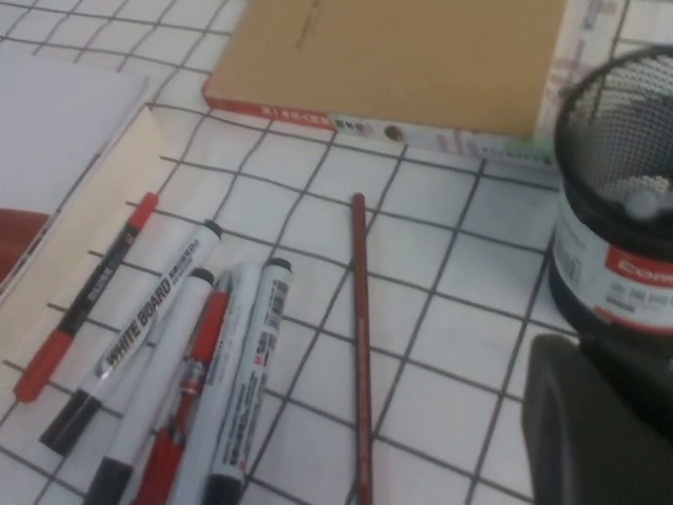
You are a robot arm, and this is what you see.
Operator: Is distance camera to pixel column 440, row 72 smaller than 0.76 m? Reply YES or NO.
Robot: YES.
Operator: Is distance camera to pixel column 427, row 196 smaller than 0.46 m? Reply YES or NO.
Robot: YES.
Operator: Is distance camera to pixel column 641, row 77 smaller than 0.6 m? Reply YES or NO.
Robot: YES.
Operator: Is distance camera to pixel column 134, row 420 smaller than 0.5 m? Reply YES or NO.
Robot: YES.
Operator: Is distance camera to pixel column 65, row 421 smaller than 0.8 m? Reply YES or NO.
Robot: YES.
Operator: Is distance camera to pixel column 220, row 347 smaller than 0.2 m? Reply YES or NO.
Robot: NO.
